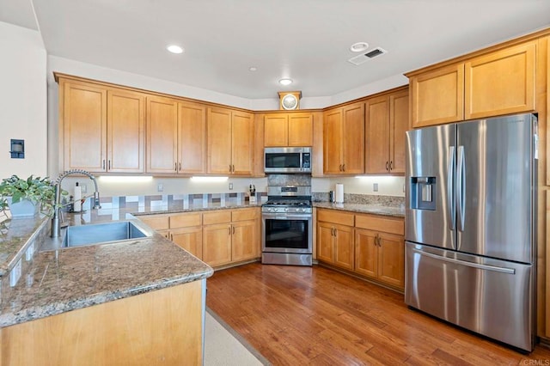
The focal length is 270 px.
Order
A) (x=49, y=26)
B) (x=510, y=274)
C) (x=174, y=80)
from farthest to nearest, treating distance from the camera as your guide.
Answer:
1. (x=174, y=80)
2. (x=49, y=26)
3. (x=510, y=274)

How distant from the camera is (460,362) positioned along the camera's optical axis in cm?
189

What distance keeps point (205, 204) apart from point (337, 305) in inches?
90.9

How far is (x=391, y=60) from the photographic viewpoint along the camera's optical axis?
3.02 m

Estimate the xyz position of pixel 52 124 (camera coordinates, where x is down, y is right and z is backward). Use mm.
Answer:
(-659, -2486, -2984)

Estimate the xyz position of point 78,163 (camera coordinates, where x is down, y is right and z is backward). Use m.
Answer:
(-0.21, -2.14, -2.91)

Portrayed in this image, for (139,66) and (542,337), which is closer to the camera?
(542,337)

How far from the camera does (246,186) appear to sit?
15.1 feet

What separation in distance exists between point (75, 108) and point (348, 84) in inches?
134

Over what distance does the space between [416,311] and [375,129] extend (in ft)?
7.02

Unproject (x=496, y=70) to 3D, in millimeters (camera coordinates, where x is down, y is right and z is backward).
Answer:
(-920, 1802, -2172)

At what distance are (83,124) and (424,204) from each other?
12.0ft

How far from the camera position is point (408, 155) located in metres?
2.65

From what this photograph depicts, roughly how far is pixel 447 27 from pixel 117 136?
3570 millimetres

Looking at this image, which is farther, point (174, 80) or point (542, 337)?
point (174, 80)

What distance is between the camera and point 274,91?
13.5ft

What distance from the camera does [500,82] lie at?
2.15 m

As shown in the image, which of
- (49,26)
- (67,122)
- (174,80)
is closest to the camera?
(49,26)

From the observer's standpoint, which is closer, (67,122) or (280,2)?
(280,2)

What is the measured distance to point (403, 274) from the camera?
9.56 ft

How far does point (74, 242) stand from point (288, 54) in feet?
8.59

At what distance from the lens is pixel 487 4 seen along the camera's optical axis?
6.73 feet

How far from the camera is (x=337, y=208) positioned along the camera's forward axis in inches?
143
